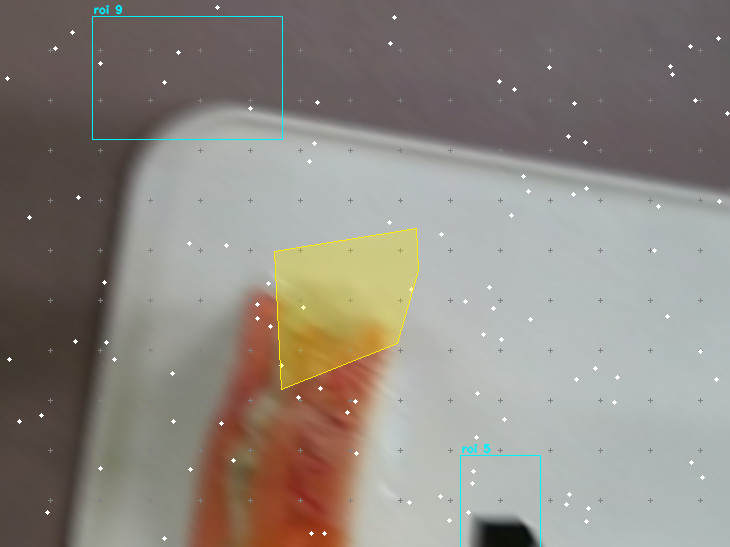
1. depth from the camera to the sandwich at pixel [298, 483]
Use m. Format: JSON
{"value_m": 0.352}
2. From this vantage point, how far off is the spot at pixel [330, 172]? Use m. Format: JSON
{"value_m": 0.366}
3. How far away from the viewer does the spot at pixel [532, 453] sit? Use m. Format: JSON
{"value_m": 0.398}
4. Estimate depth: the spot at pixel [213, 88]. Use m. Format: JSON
{"value_m": 0.357}
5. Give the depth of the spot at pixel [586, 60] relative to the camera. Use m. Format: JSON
{"value_m": 0.371}
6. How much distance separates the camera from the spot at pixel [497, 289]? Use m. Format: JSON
{"value_m": 0.383}
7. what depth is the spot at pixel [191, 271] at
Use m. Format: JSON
{"value_m": 0.366}
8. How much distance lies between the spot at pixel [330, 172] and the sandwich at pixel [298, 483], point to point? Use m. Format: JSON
{"value_m": 0.105}
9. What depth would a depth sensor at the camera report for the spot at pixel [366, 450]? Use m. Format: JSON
{"value_m": 0.368}
